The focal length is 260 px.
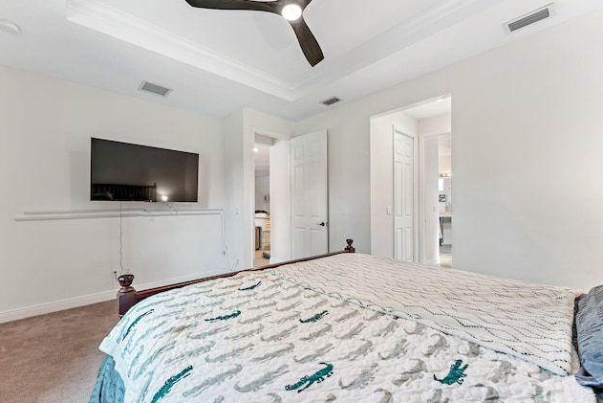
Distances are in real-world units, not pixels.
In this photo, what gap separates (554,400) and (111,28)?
3.28 meters

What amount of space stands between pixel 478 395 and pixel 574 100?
2541mm

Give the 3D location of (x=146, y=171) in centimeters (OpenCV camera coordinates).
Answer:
(-195, -37, 327)

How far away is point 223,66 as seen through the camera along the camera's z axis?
9.47 ft

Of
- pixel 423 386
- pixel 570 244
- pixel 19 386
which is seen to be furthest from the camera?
pixel 570 244

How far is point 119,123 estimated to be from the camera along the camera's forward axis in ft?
10.8

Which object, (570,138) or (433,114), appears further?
(433,114)

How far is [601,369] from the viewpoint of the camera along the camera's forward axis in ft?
2.02

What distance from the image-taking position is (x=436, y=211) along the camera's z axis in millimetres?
4662

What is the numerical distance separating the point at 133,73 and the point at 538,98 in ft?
12.7

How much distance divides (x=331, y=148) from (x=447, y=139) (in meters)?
3.19

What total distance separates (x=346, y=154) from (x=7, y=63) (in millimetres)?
3808

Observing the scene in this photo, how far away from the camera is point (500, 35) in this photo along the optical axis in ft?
7.26

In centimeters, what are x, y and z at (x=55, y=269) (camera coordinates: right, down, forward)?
(-269, 74, 283)

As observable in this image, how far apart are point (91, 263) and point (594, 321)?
409 centimetres

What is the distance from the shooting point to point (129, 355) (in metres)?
0.96

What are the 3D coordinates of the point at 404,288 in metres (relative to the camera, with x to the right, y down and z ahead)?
(0.55, 0.47, 1.39)

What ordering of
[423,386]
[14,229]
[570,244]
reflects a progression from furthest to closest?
1. [14,229]
2. [570,244]
3. [423,386]

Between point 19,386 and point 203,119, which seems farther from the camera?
point 203,119

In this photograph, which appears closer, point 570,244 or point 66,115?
point 570,244

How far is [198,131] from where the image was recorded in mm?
3993

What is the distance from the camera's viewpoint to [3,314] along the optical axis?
254cm

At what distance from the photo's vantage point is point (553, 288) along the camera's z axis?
54.0 inches
